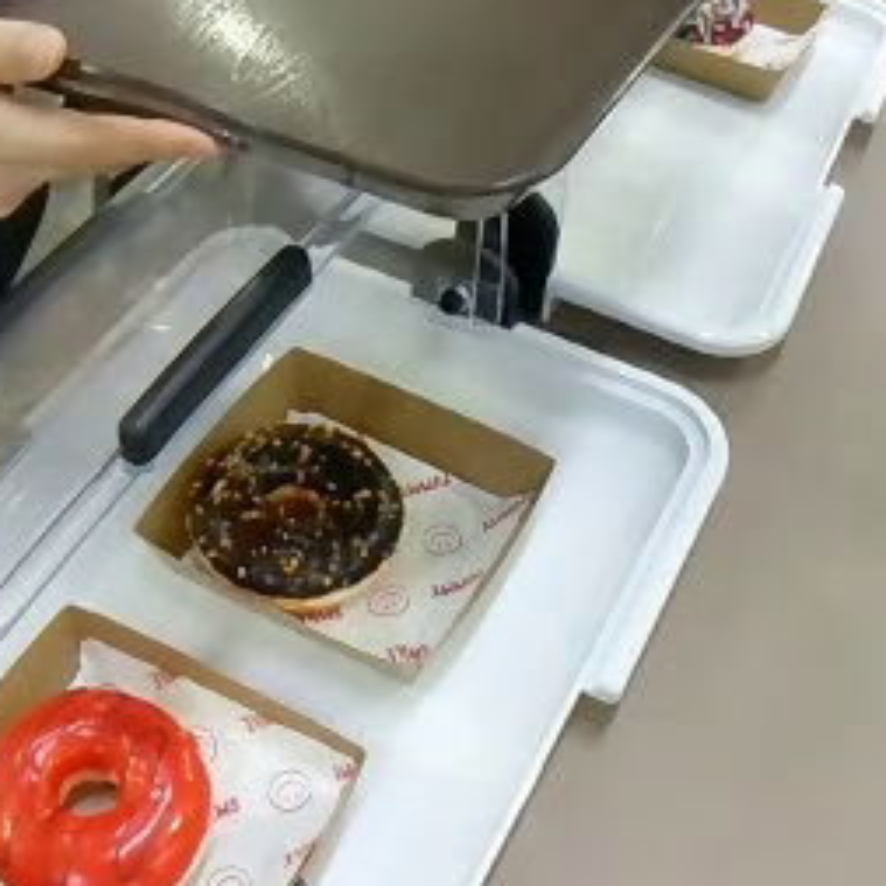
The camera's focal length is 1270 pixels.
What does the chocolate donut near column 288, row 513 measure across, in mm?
92 mm
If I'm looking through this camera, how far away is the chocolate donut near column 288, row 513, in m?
0.533 m
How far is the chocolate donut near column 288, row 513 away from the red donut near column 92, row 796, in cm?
14.9 cm
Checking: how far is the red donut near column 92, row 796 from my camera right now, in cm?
44.7 cm
